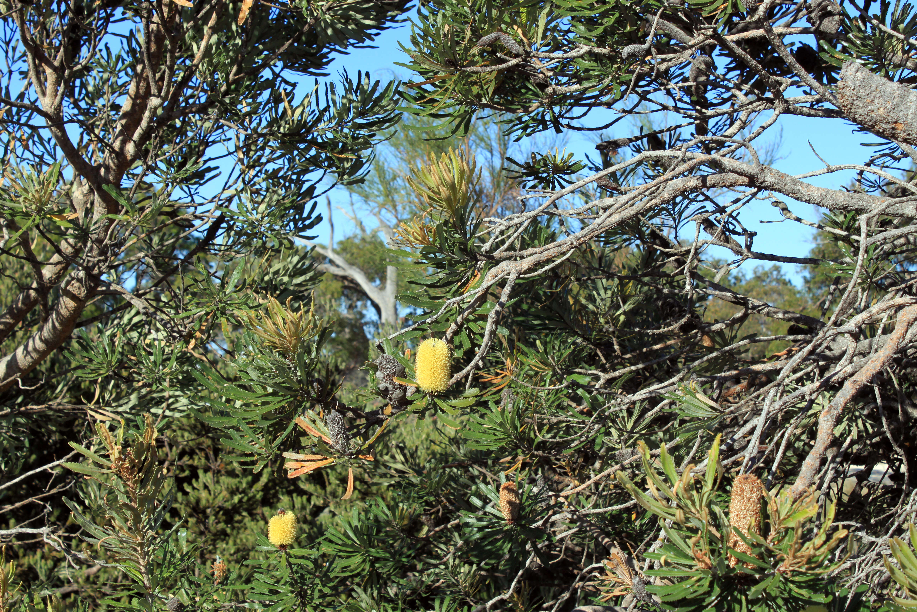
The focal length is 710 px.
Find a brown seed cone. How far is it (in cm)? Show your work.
Pixel: (744, 512)
Edges: (734, 566), (749, 473)
Apparent size = √((749 − 734)² + (566 − 473)²) = 94 px
True size ≈ 12.0 cm
Depth = focal length × true size ÷ apparent size = 710 × 12.0 ÷ 94 = 90.6 cm
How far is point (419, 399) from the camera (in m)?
1.227
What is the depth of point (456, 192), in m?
1.261
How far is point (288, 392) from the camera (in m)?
1.259
